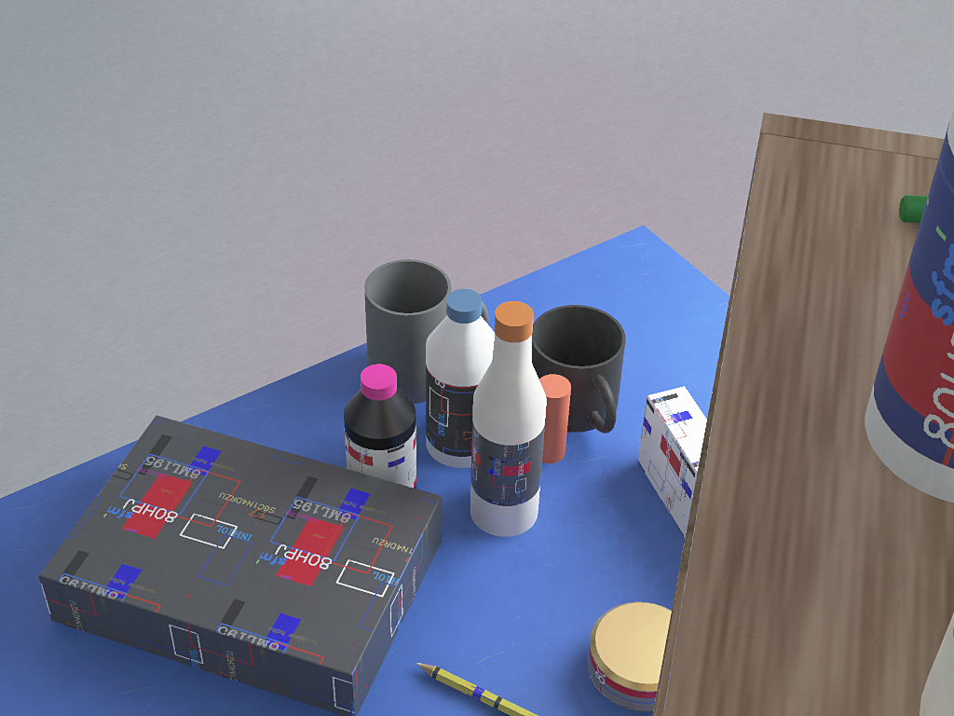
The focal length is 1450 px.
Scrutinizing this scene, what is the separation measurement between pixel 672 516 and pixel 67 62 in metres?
2.168

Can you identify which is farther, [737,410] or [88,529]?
[88,529]

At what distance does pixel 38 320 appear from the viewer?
2434 millimetres

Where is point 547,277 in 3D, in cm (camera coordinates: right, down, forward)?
(7.4, -8.4, 151.3)

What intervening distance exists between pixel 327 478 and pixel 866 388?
0.762 meters

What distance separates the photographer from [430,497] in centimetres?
120.6

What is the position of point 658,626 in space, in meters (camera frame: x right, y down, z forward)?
(0.144, 0.213, 1.144)

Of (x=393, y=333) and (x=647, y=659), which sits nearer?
(x=647, y=659)

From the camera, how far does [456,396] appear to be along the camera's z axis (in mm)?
1251

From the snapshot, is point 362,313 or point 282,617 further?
point 362,313

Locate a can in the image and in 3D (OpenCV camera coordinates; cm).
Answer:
(629,654), at (11.9, 23.0, 112.5)

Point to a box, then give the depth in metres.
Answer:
(247, 563), 1.151 metres

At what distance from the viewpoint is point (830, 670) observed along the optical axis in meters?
0.422

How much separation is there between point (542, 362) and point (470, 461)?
0.112 m

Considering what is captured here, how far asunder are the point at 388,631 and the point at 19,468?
3.977 feet

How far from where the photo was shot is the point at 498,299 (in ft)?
4.872

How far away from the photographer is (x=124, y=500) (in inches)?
47.10

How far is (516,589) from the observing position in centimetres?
121.2

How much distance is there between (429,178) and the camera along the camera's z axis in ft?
9.033
